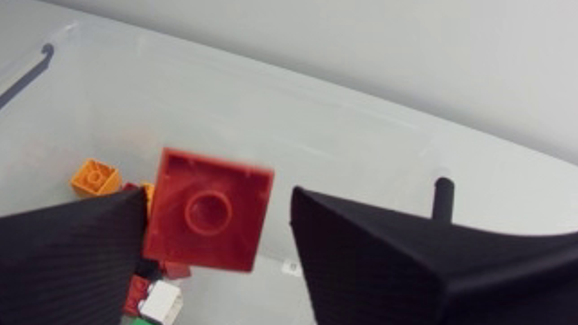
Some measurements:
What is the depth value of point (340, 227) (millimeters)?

91 mm

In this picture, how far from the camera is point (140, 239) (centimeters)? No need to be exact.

11 cm

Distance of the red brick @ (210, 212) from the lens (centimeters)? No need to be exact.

12 cm

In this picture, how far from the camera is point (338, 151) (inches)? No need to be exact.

10 in

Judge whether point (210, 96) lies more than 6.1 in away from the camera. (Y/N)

Y

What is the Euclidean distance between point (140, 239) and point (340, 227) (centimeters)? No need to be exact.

6 cm

